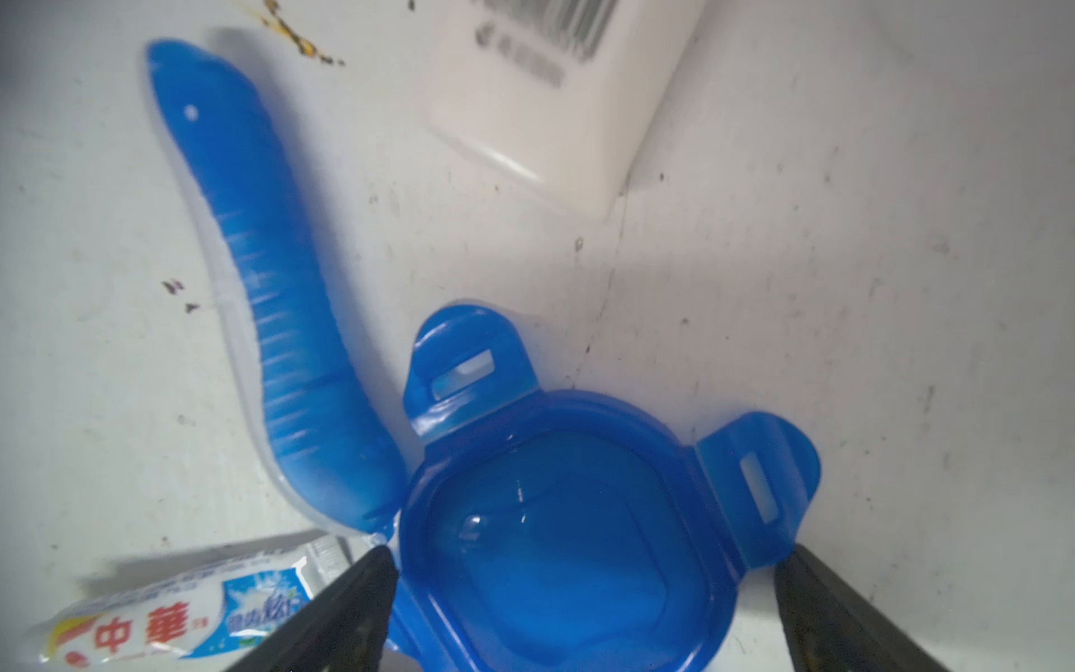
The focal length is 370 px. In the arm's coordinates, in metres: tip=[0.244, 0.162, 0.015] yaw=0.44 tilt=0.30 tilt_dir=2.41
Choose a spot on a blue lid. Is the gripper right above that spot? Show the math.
Blue lid: at (584, 575)
Where the gripper would land: (570, 565)
Gap right in the image ≈ 0.004 m
Gap up in the image ≈ 0.002 m
Image right, in the arm's axes = (cos(yaw), sin(yaw)) = (cos(0.44), sin(0.44)) = (0.905, 0.426)
Image up, in the arm's axes = (-sin(yaw), cos(yaw)) = (-0.426, 0.905)
Move = gap right × image right + gap up × image up = 0.004 × (0.905, 0.426) + 0.002 × (-0.426, 0.905) = (0.003, 0.004) m
New position = tip + move = (0.244, 0.162) + (0.003, 0.004) = (0.247, 0.166) m
Length of the move = √(0.003² + 0.004²) = 0.005 m
Lined up (within 0.02 m)? 0.005 < 0.02, so yes
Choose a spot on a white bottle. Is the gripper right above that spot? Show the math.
White bottle: at (550, 78)
Where the gripper would land: (570, 565)
Gap right in the image ≈ -0.002 m
Gap up in the image ≈ 0.097 m
Image right, in the arm's axes = (cos(yaw), sin(yaw)) = (cos(0.44), sin(0.44)) = (0.905, 0.426)
Image up, in the arm's axes = (-sin(yaw), cos(yaw)) = (-0.426, 0.905)
Move = gap right × image right + gap up × image up = -0.002 × (0.905, 0.426) + 0.097 × (-0.426, 0.905) = (-0.043, 0.087) m
New position = tip + move = (0.244, 0.162) + (-0.043, 0.087) = (0.201, 0.249) m
Length of the move = √((-0.043)² + 0.087²) = 0.097 m
Lined up (within 0.02 m)? 0.097 ≥ 0.02, so no
